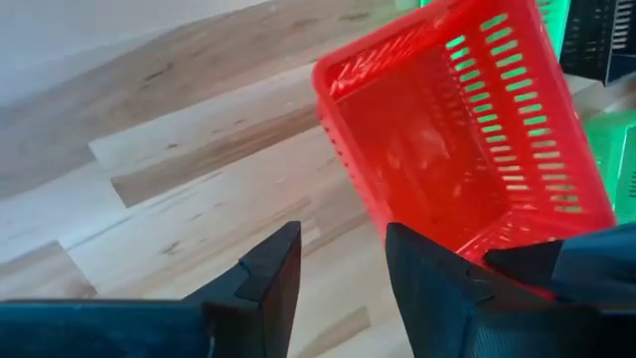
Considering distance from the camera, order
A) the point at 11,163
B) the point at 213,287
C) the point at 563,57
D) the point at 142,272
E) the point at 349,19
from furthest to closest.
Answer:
the point at 563,57 → the point at 349,19 → the point at 142,272 → the point at 11,163 → the point at 213,287

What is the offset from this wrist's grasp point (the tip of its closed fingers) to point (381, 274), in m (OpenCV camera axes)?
(0.050, 0.074, 0.211)

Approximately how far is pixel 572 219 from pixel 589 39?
0.645 ft

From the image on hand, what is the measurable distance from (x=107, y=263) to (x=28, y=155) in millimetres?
76

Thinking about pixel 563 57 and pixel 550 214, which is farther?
pixel 563 57

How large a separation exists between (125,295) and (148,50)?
0.519 feet

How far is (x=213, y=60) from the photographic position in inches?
7.95

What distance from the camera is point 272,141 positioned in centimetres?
23.4

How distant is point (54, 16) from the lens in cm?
16.3

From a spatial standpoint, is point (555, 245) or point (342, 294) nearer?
point (555, 245)

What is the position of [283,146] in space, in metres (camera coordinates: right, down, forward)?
(-0.027, -0.026, 0.239)

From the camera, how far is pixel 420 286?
0.079m

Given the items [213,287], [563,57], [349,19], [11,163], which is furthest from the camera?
[563,57]

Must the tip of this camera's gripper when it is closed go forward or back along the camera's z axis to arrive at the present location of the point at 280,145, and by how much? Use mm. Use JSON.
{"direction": "forward", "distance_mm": 128}

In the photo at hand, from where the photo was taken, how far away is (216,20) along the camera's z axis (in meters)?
0.197

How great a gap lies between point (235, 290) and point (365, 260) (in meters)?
0.257

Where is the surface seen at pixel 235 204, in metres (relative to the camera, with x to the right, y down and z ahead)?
(-0.062, 0.016, 0.233)

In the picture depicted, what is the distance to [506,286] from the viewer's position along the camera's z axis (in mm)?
64

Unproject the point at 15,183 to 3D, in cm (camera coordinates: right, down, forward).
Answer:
(-16.5, 0.1, 17.2)

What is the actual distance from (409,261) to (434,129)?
0.688 ft

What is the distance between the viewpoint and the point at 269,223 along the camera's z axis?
0.819ft

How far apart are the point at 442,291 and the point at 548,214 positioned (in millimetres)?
259

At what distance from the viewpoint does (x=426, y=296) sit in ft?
0.249

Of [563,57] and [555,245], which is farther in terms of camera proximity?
[563,57]

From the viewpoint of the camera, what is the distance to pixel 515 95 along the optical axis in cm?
24.5

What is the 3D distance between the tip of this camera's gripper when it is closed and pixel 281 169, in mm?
142

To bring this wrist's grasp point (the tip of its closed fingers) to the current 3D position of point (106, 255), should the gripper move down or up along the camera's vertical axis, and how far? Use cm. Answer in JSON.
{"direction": "down", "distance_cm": 2.7}
